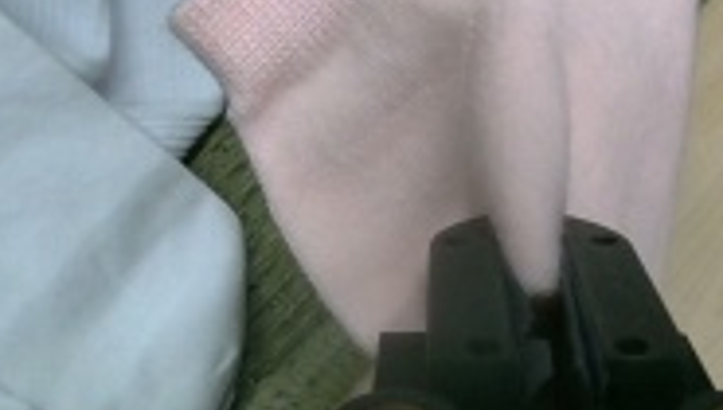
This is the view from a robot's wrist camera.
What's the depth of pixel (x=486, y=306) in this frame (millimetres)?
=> Roughly 87 mm
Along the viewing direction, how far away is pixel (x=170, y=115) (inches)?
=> Roughly 11 in
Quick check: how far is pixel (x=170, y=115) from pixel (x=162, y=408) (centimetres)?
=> Roughly 9 cm
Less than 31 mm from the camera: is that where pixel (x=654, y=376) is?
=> No
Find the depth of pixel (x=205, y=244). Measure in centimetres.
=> Roughly 27 cm
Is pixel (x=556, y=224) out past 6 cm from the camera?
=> Yes
